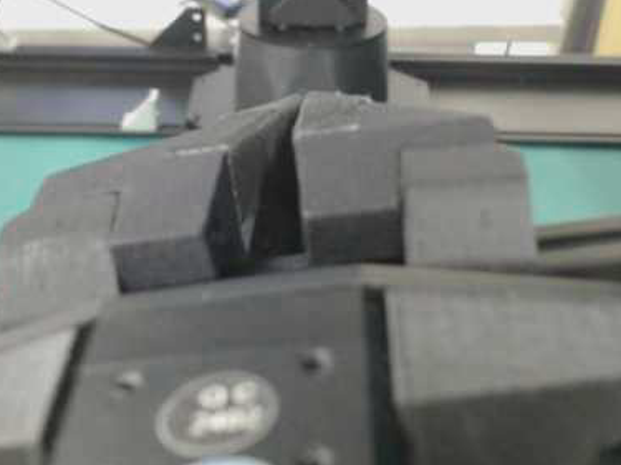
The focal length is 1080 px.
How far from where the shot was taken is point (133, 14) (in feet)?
3.446

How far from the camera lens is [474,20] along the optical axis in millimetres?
1153

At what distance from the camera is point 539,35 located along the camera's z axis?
1163 millimetres

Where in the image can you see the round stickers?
[217, 414]

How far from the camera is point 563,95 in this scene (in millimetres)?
824
